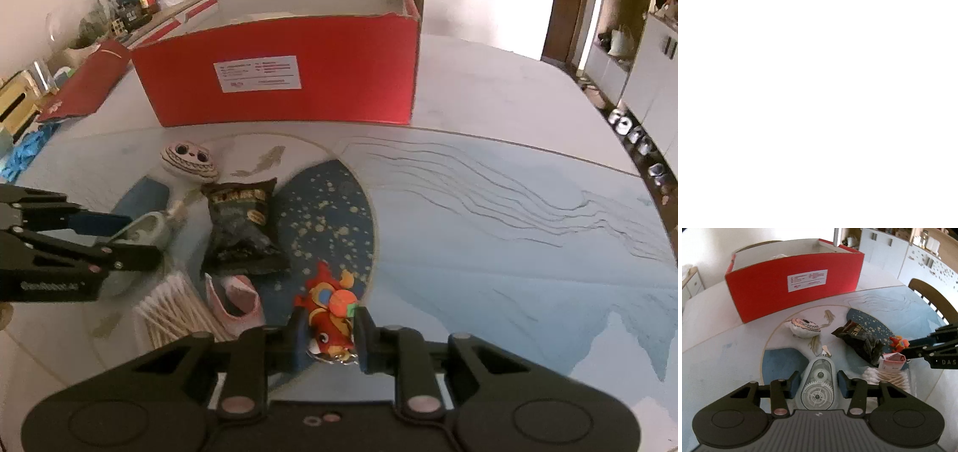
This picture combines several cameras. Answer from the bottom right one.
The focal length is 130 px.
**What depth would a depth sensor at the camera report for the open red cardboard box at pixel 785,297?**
About 0.227m.

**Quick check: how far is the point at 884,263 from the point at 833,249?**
About 2.059m.

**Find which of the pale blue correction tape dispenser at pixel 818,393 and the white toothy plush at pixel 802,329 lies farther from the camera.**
The white toothy plush.

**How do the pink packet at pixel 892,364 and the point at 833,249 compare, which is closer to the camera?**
The pink packet at pixel 892,364.

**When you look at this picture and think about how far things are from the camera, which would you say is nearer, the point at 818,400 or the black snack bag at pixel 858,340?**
The point at 818,400.

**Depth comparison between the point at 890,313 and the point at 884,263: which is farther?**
The point at 884,263.

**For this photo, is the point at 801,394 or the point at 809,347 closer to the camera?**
The point at 801,394.

